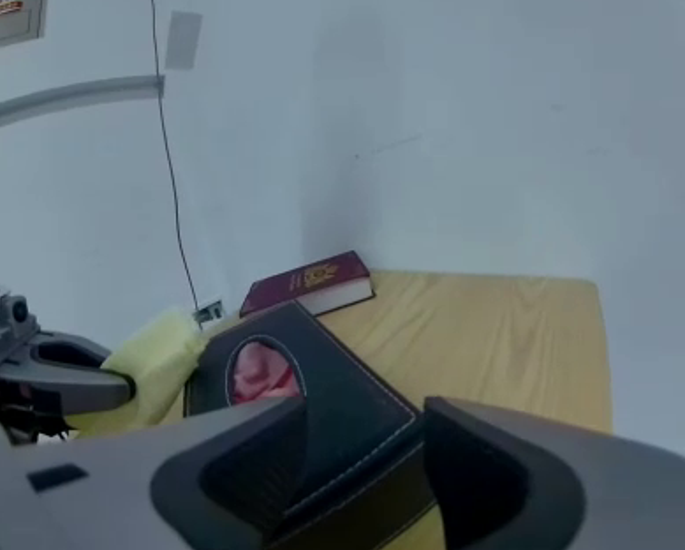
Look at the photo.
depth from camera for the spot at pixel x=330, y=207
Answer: Somewhere near 55.4 centimeters.
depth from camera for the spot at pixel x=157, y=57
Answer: Somewhere near 61.3 centimeters.
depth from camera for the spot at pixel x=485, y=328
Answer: Somewhere near 28.9 centimeters.
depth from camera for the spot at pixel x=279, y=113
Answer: Somewhere near 55.0 centimeters.
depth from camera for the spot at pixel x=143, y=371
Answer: Somewhere near 17.1 centimeters.
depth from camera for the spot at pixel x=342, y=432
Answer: Somewhere near 11.7 centimeters.
